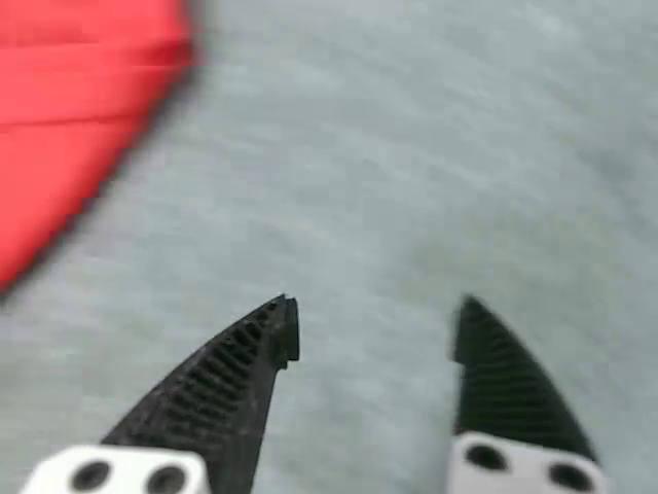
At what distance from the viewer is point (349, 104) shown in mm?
192

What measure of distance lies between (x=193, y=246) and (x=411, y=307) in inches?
3.77

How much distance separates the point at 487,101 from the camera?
0.194m

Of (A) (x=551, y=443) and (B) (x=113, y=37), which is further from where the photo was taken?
(B) (x=113, y=37)

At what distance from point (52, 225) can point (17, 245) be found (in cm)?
1.7

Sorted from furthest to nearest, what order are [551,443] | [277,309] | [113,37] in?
[113,37], [277,309], [551,443]

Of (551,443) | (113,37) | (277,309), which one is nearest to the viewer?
(551,443)

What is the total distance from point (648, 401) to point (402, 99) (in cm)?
17.6

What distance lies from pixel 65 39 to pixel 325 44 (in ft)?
0.335

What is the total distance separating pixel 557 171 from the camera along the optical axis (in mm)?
198

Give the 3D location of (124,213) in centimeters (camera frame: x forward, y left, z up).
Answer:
(19.2, 8.1, 1.1)

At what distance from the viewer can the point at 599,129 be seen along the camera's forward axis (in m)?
0.196

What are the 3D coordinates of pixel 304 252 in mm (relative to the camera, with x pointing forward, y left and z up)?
(197, 8, -5)

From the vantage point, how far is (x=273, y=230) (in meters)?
0.195

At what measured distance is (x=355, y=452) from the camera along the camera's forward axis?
20.5cm

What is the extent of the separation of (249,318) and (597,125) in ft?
0.556

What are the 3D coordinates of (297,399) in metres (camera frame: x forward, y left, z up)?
(0.202, 0.011, -0.069)

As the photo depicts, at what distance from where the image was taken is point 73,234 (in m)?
0.192

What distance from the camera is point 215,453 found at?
3.08 inches

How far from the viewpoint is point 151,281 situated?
0.195 m

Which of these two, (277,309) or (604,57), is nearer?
(277,309)

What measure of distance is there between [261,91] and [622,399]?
20.8cm
